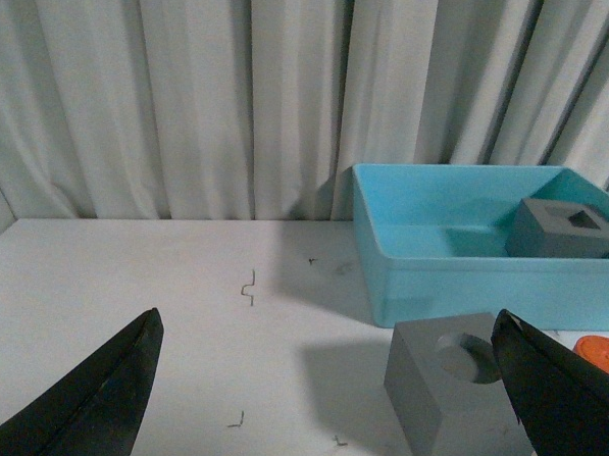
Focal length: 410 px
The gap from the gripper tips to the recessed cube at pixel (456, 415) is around 9.1 inches.
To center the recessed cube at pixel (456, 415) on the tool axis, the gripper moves 4.3 inches to the right and 7.0 inches down.
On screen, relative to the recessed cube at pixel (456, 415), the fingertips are higher.
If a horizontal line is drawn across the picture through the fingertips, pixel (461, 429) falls below it.
